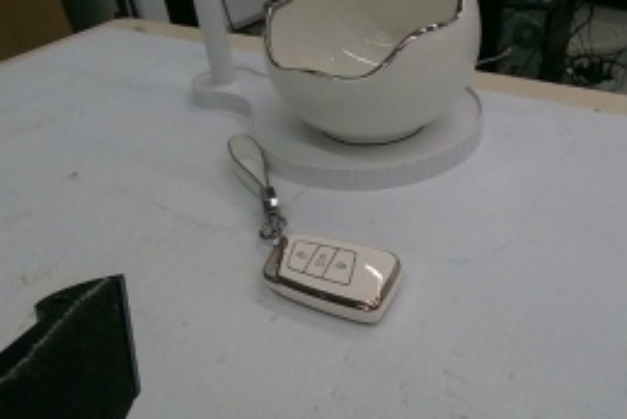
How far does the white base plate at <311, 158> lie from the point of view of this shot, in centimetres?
Depth: 33.5 centimetres.
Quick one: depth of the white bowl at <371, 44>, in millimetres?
Estimated at 373 millimetres.
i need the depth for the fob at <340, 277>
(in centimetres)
Close to 24.4 centimetres.
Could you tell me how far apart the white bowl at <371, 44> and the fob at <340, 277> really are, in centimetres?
approx 21.1 centimetres
